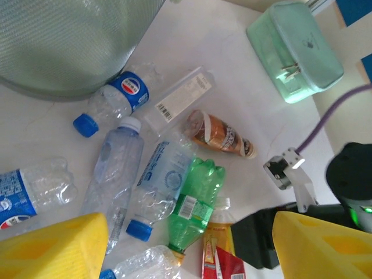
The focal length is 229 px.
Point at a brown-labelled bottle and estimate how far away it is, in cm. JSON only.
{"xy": [221, 135], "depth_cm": 39.0}
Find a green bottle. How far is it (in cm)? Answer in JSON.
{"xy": [195, 198], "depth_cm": 33.0}
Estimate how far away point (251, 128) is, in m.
0.522
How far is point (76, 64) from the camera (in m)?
0.251
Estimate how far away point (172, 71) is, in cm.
45.4
